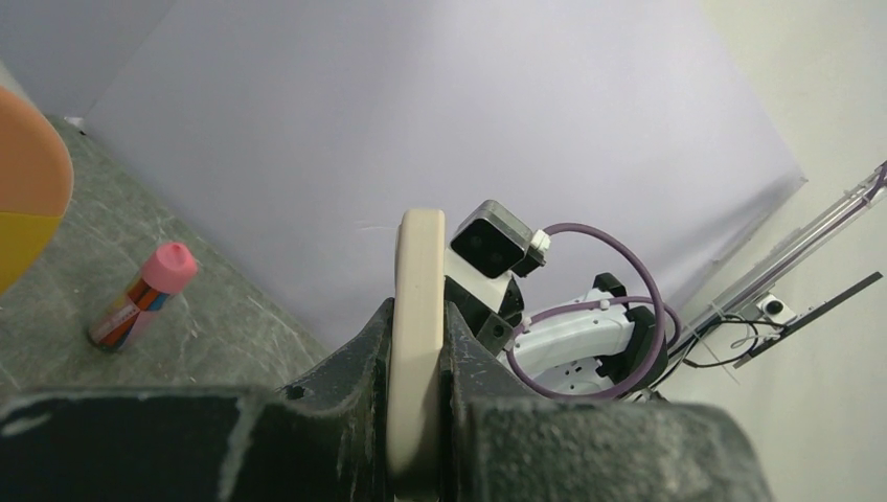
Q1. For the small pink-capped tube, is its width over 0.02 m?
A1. Yep

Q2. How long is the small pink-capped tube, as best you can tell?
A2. 0.137 m

